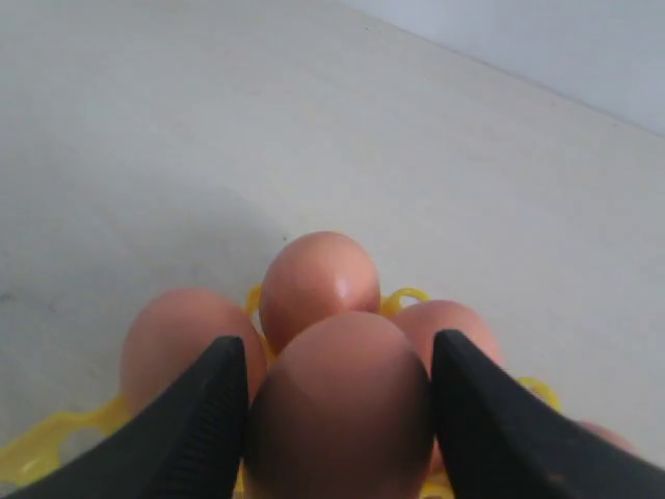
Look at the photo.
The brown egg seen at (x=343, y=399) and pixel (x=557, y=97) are 32.0 cm apart.
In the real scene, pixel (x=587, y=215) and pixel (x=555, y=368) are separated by 10.0 cm, point to point.
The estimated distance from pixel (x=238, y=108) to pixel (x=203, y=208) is 9.4 cm.
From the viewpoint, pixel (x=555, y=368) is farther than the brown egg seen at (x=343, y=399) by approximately 11.5 cm.
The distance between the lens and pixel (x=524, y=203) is 28.3 cm.
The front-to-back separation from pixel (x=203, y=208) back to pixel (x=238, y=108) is 6.3 cm.
